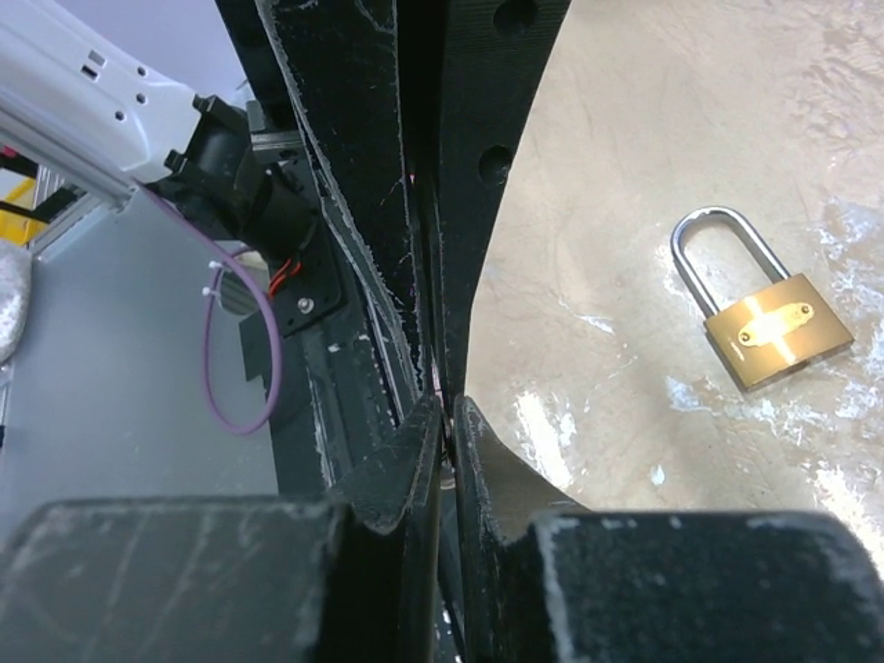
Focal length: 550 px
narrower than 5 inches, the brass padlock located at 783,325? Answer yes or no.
yes

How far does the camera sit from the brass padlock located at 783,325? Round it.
28 centimeters

